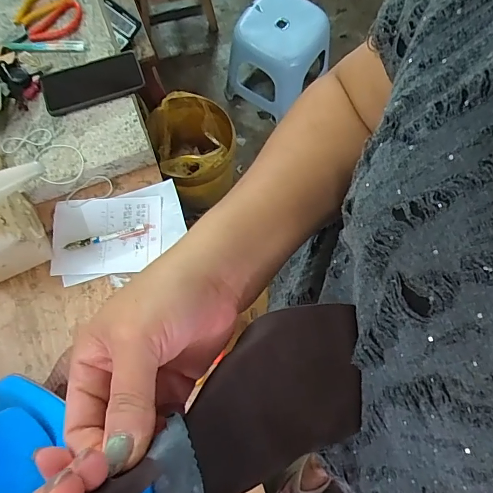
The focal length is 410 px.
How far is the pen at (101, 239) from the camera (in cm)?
66.7
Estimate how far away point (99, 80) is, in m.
0.679
